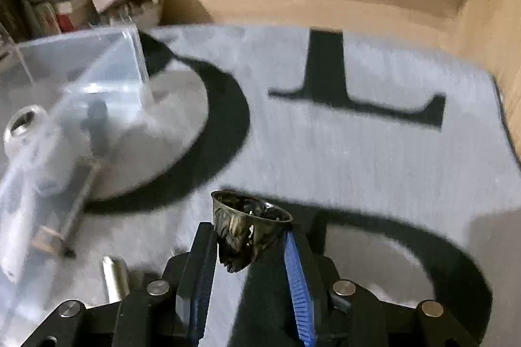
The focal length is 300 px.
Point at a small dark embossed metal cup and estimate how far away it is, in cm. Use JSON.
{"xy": [248, 224], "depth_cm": 11.3}
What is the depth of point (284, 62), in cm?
29.4
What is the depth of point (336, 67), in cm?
28.5
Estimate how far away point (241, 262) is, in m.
0.117
